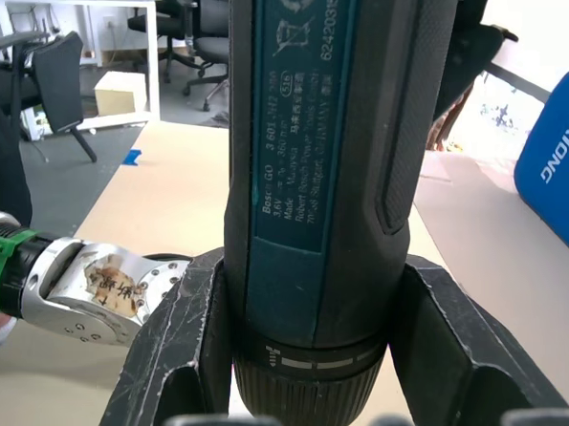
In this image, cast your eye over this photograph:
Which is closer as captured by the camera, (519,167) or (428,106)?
(428,106)

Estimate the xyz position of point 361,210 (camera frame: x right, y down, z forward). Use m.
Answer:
(0.012, 0.000, 0.061)

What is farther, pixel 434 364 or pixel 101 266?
pixel 101 266

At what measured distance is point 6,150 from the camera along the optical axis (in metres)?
0.675

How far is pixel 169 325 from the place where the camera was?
62mm

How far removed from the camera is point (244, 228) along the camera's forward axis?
0.067 metres

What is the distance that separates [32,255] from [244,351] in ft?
0.705

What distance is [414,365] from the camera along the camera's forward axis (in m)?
0.073

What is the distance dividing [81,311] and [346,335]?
20.7cm

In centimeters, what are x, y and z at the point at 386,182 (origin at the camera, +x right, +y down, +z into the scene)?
(1.7, -0.5, 6.1)

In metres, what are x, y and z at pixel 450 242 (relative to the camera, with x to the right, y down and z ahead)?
(0.202, 0.035, 0.453)

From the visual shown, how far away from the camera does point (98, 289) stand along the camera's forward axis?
226mm

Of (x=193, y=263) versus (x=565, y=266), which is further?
(x=565, y=266)

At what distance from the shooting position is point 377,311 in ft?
0.240

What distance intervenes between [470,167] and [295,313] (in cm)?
66.8

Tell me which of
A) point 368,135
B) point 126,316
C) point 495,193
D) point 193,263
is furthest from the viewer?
point 495,193

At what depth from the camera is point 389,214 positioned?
64mm

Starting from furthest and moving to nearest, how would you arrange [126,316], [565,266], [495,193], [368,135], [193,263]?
[495,193] → [565,266] → [126,316] → [193,263] → [368,135]

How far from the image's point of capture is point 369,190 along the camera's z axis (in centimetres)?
6.0

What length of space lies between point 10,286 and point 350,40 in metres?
0.258

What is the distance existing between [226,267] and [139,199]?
0.404 meters

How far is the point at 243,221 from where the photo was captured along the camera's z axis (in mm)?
66

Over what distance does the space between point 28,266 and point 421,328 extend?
0.243m
